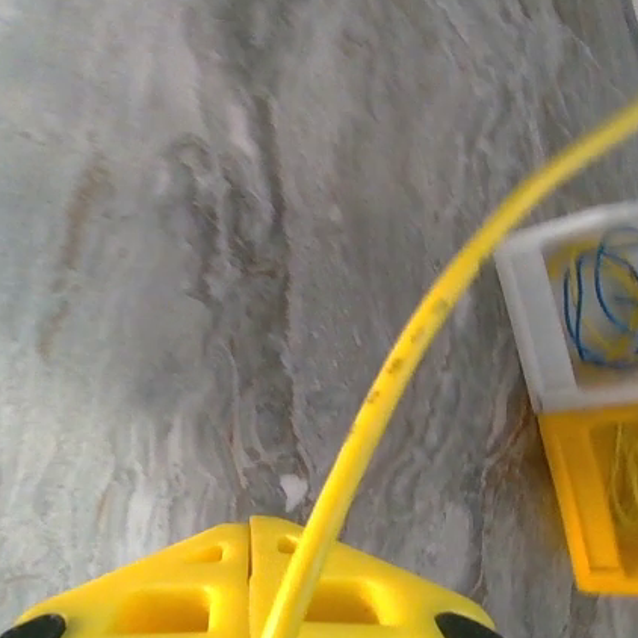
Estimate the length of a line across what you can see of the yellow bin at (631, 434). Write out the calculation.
True span ≈ 24.8 cm
Opposite edges: (610, 206), (610, 593)
Apparent span = 593 - 206 = 387 px
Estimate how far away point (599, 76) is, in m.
0.498
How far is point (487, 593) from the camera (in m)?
0.393
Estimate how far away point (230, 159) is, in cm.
37.3
